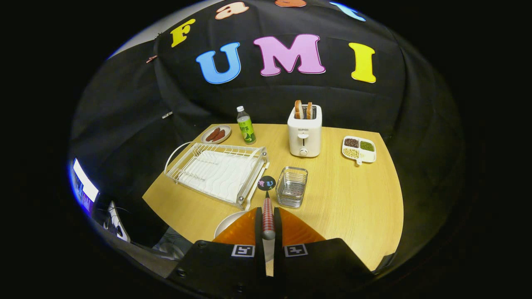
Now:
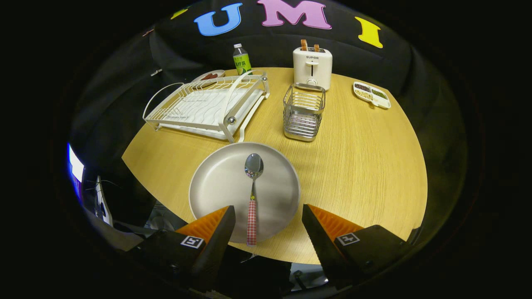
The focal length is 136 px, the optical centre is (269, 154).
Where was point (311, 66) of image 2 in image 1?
[303, 138]
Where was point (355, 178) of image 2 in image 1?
[328, 233]
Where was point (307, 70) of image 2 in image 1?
[299, 141]
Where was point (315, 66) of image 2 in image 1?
[306, 138]
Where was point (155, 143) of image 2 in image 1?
[176, 195]
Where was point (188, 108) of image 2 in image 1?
[203, 170]
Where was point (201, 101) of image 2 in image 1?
[213, 163]
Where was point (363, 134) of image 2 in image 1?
[342, 196]
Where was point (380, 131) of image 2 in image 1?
[359, 190]
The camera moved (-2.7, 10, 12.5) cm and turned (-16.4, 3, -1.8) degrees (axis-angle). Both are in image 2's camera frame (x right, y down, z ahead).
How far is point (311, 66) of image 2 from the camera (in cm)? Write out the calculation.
Same point in image 1: (303, 138)
Lens distortion: too large to triangulate
Depth by eye ≈ 29.6 cm
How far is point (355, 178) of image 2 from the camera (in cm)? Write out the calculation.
Same point in image 1: (328, 233)
Lens distortion: too large to triangulate
Depth by eye ≈ 20.7 cm
